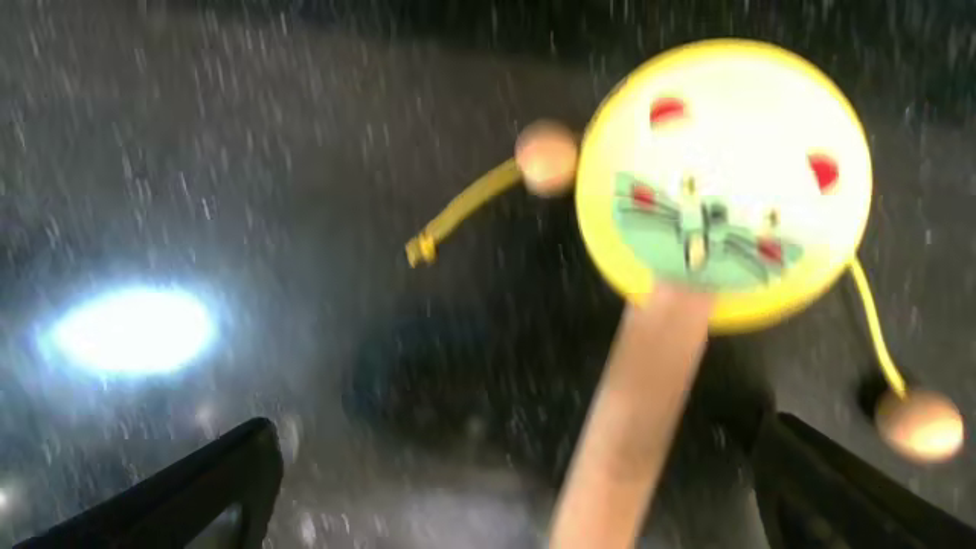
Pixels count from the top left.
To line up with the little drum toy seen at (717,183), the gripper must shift right.
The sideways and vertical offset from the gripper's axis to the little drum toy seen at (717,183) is 0.039 m to the right and 0.051 m up.
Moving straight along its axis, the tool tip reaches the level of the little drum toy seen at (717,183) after 0.013 m.
